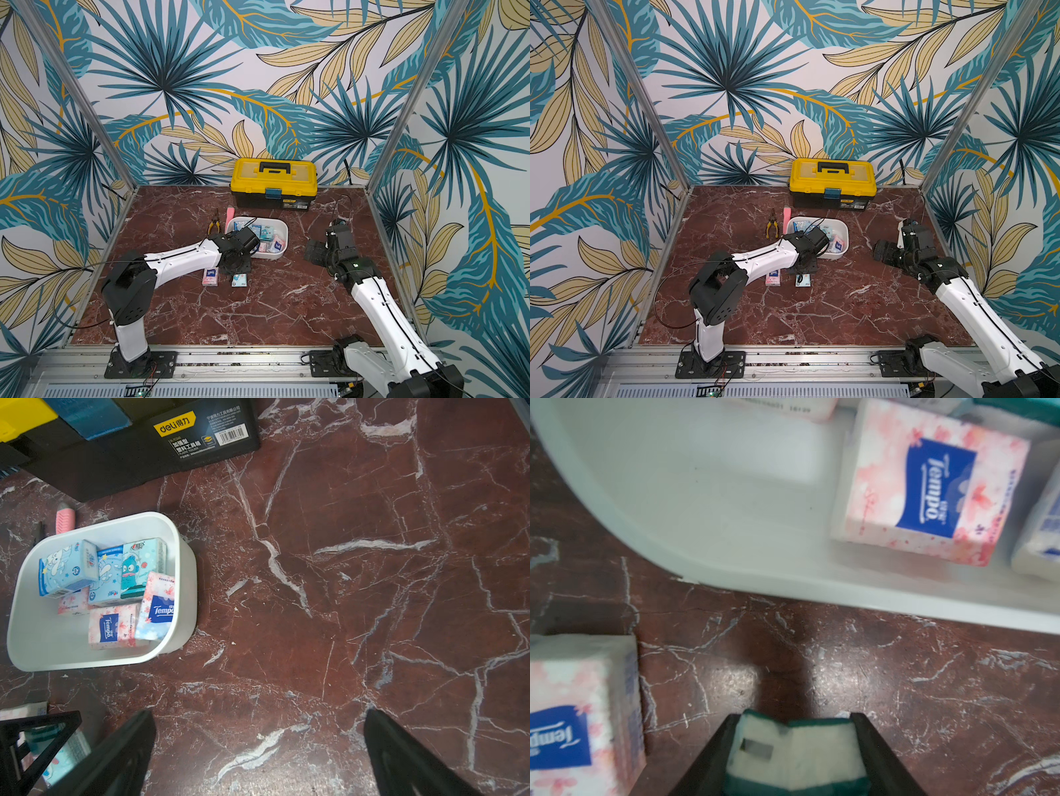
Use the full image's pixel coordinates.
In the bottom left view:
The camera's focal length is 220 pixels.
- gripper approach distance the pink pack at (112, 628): 17 centimeters.
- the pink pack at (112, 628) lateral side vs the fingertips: Left.
